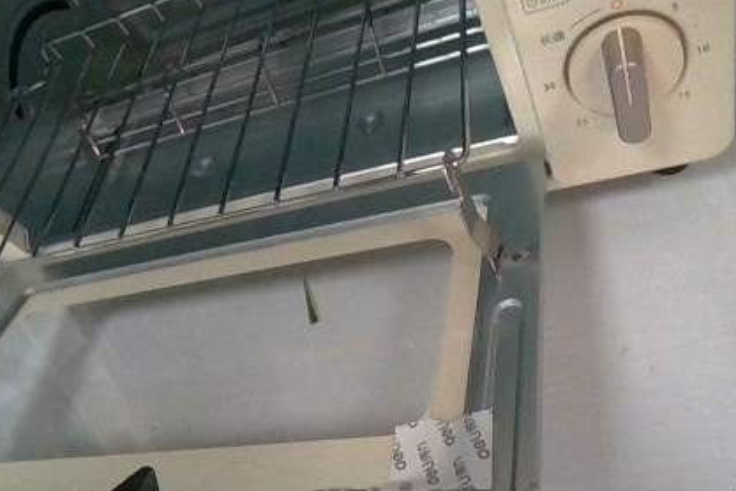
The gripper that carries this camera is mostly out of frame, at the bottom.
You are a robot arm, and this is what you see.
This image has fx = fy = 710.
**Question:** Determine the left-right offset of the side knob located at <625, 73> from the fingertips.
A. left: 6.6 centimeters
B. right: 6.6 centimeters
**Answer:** B

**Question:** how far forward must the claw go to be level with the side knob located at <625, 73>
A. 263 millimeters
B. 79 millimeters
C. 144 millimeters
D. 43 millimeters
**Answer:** C

